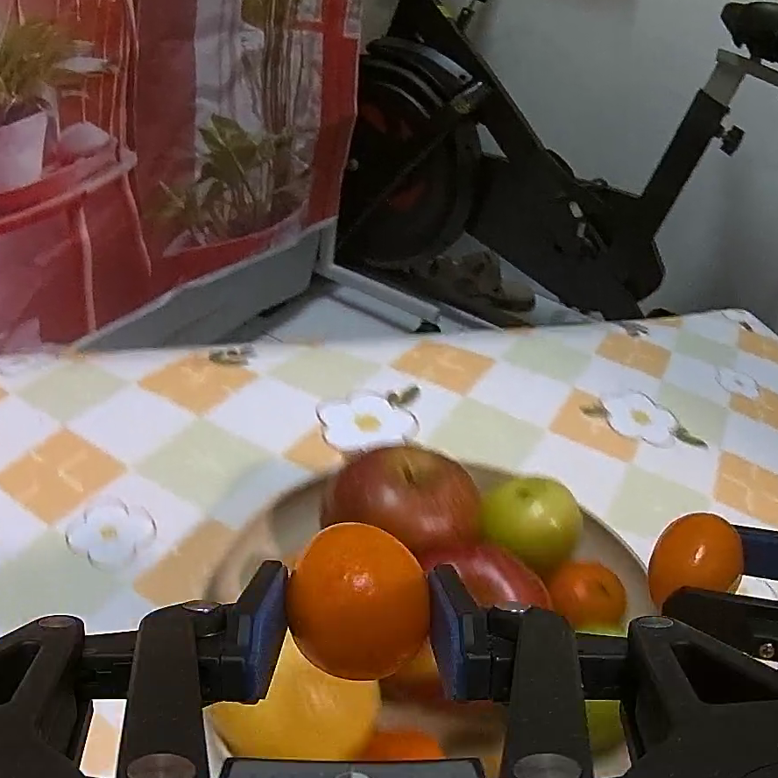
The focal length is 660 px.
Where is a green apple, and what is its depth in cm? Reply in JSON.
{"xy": [530, 524], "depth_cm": 26.5}
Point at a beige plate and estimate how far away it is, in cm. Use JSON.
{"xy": [236, 559], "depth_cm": 26.0}
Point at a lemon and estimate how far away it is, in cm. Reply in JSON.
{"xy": [298, 708], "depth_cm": 18.5}
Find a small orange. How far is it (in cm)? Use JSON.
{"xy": [587, 591], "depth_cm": 24.7}
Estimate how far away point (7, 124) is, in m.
0.63
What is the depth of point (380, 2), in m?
1.12
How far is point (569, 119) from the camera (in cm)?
125.9
